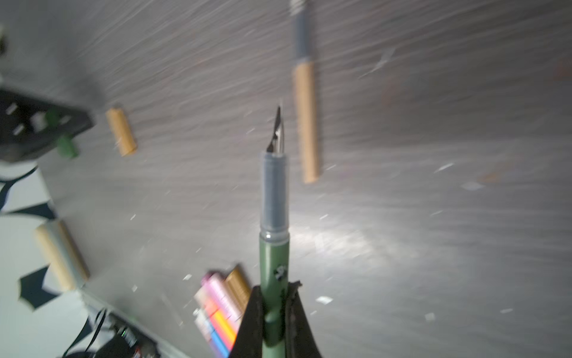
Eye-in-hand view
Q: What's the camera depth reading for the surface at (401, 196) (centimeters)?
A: 13.9 centimeters
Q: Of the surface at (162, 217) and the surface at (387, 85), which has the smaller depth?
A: The surface at (387, 85)
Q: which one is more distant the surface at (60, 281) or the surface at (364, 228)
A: The surface at (60, 281)
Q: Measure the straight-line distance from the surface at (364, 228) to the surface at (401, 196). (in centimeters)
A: 3.6 centimeters
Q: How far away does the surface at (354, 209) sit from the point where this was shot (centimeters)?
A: 15.7 centimeters
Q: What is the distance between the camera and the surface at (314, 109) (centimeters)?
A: 14.6 centimeters
